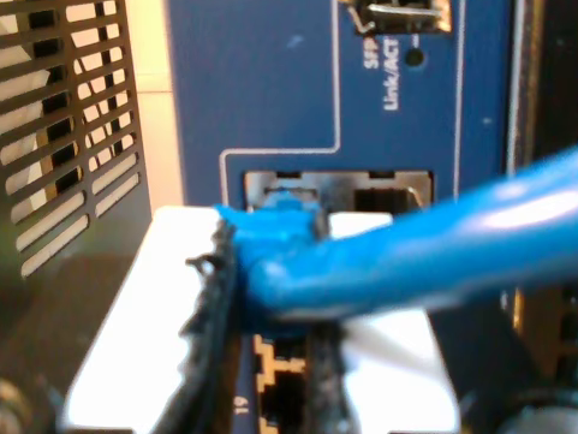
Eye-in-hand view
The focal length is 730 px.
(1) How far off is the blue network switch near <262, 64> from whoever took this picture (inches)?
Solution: I'd say 3.9 in.
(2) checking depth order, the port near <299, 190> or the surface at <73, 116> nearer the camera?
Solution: Looks like the port near <299, 190>.
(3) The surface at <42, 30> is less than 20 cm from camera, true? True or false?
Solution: false
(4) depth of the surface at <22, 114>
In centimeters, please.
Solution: Roughly 36.2 cm from the viewpoint.
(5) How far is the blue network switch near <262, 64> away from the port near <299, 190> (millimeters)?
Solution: Approximately 19 mm.
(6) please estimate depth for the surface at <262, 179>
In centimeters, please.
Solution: Estimated at 10.5 cm.
